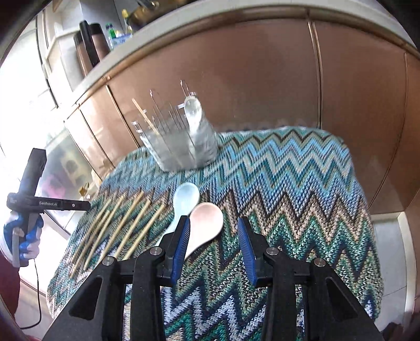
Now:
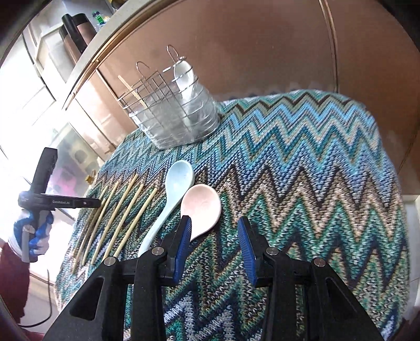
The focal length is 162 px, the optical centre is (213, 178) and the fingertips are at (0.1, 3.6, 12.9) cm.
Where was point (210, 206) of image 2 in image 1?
[214, 220]
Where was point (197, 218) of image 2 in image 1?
[202, 229]
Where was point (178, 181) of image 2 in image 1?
[185, 200]
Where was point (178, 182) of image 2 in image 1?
[185, 201]
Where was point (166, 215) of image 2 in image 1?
[174, 227]
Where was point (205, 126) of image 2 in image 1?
[207, 155]
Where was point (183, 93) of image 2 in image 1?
[192, 126]
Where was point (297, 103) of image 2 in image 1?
[284, 139]
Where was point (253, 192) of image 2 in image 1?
[246, 210]
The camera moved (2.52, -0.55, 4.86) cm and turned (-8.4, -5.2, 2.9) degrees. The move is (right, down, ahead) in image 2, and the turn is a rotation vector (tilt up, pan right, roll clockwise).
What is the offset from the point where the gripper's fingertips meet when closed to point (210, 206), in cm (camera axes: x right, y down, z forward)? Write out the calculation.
In image 1: (214, 220)
Lens distortion: small
Corrected for the turn = (214, 220) rotated by (8.4, 5.2, -2.9) degrees = (230, 195)
Disparity in x = 230 - 210 = 20 px
Pixels from centre = 230 - 213 = 17 px
Depth = (focal length * move right - pixels from centre * move ahead) / disparity = (162 * 2.52 - 17 * 4.86) / 20 = (408.24 - 82.62) / 20 = 325.62 / 20 = 16.3 cm
Right of the camera = (x - centre x) * depth / focal length = (210 - 213) * 16.3 / 162 = -0.3 cm
Down from the camera = (y - centre y) * depth / focal length = (206 - 178) * 16.3 / 162 = 2.8 cm
Offset = (right, down, depth) - fingertips = (-0.3, 2.8, 16.3) - (0.1, 3.6, 12.9) = (-0.4, -0.8, 3.4) cm
Between the fingers? no
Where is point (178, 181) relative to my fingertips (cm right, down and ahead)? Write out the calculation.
In image 1: (185, 200)
Lens distortion: small
Corrected for the turn = (185, 200) rotated by (8.4, 5.2, -2.9) degrees = (201, 177)
Disparity in x = 201 - 178 = 23 px
Pixels from centre = 201 - 213 = -12 px
Depth = (focal length * move right - pixels from centre * move ahead) / disparity = (162 * 2.52 - (-12) * 4.86) / 23 = (408.24 - (-58.32)) / 23 = 466.56 / 23 = 20.3 cm
Right of the camera = (x - centre x) * depth / focal length = (178 - 213) * 20.3 / 162 = -4.4 cm
Down from the camera = (y - centre y) * depth / focal length = (181 - 178) * 20.3 / 162 = 0.4 cm
Offset = (right, down, depth) - fingertips = (-4.4, 0.4, 20.3) - (0.1, 3.6, 12.9) = (-4.5, -3.2, 7.4) cm
Between the fingers? no
